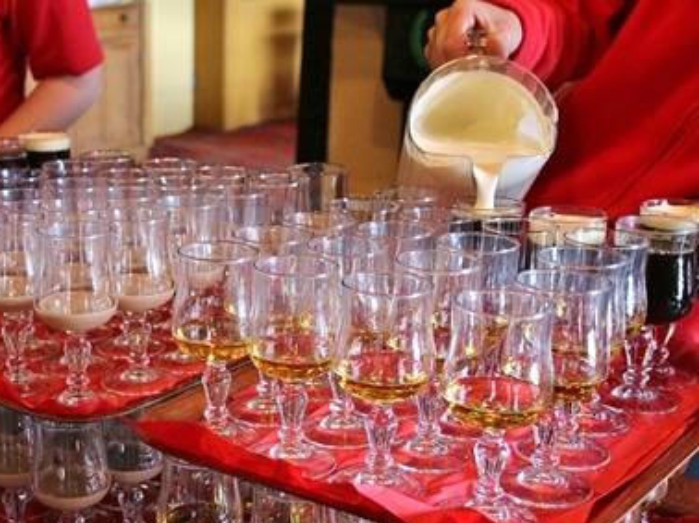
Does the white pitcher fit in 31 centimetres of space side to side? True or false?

True.

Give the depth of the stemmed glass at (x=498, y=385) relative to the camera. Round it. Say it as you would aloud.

One hundred nineteen centimetres.

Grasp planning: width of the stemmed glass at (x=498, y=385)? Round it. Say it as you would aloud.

Eight centimetres.

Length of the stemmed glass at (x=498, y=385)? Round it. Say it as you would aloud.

Sixteen centimetres.

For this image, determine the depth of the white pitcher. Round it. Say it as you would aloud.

One hundred fifty-three centimetres.

